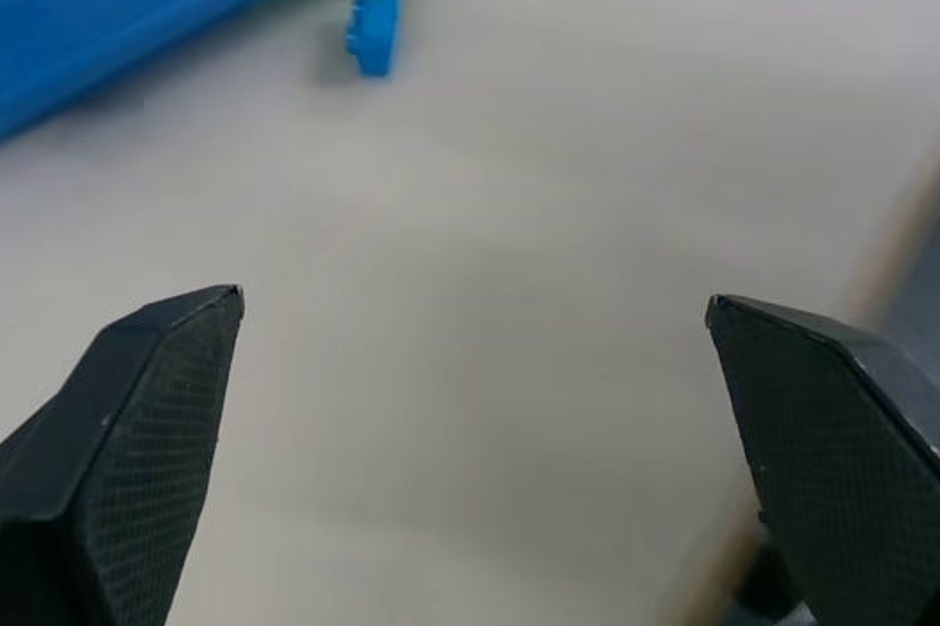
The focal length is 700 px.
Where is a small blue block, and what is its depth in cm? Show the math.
Pixel: (375, 27)
Endpoints: (350, 24), (398, 28)
Size in pixels = √((398 − 350)² + (28 − 24)²) = 48 px
Real size ≈ 1.5 cm
Depth = focal length × real size ÷ size in pixels = 700 × 1.5 ÷ 48 = 21.9 cm
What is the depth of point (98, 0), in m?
0.176
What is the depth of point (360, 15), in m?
0.219
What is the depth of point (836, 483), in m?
0.070
